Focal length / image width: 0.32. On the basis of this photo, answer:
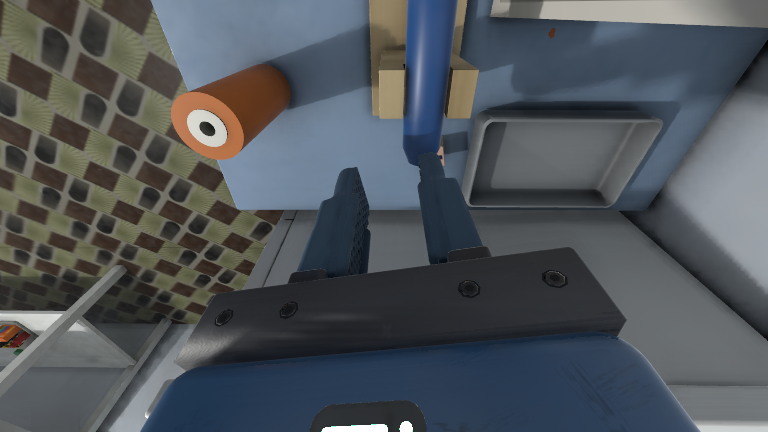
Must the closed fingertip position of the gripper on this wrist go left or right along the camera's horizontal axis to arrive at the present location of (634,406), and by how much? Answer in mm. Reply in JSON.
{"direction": "right", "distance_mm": 31}

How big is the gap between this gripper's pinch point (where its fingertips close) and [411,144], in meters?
0.029

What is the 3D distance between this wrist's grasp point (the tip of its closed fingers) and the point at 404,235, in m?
0.168

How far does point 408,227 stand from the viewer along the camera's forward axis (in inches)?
12.82

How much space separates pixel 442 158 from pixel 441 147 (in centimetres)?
1.0

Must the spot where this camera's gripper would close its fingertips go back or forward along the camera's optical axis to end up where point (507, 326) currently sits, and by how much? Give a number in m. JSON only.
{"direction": "back", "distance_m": 0.101}

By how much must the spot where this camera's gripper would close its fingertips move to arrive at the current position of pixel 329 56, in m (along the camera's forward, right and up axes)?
(0.069, -0.049, 0.112)

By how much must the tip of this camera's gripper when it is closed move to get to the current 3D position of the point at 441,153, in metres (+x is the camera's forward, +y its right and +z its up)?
(0.093, 0.048, 0.038)

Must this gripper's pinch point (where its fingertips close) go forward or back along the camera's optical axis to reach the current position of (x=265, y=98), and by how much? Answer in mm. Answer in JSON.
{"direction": "forward", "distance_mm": 38}

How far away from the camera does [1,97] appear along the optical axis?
0.964 meters

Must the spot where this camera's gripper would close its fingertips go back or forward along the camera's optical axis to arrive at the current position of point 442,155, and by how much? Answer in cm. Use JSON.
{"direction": "forward", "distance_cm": 9.4}

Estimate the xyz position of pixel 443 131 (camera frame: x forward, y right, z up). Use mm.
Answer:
(258, 57, 81)

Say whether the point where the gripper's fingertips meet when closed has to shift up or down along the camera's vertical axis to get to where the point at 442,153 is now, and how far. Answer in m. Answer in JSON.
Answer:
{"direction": "up", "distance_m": 0.038}

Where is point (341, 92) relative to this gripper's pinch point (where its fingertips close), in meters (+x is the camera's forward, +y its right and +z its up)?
(0.086, -0.042, 0.090)

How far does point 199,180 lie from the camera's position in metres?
1.160

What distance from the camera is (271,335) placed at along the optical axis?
61 mm

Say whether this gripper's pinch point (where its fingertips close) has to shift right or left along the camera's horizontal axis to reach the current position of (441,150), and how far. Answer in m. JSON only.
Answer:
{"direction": "right", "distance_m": 0.047}

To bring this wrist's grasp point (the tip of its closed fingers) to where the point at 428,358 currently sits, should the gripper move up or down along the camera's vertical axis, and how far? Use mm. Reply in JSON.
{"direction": "down", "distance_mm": 45}
